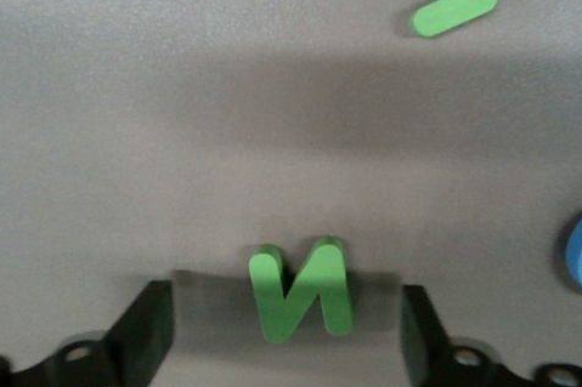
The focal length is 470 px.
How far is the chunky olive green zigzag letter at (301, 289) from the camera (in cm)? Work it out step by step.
Actual span ≈ 2.9 cm
Edge pixels: (255, 296), (346, 284)
Span in the image = √((346 − 255)² + (296 − 284)²) = 92 px
Distance = focal length × actual span ÷ span in the image = 470 × 2.9 ÷ 92 = 14.8 cm
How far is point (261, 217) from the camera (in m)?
0.151
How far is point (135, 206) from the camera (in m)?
0.151
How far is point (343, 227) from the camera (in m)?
0.151
